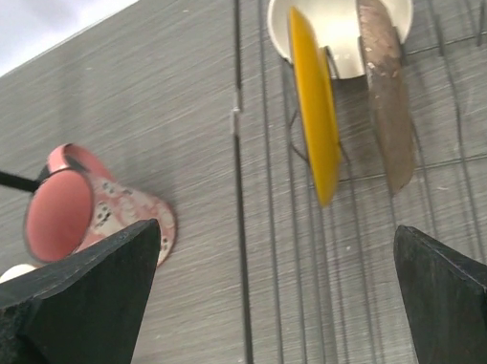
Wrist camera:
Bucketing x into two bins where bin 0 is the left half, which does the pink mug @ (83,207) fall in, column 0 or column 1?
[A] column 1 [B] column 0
[B] column 0
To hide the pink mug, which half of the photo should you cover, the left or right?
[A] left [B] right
[A] left
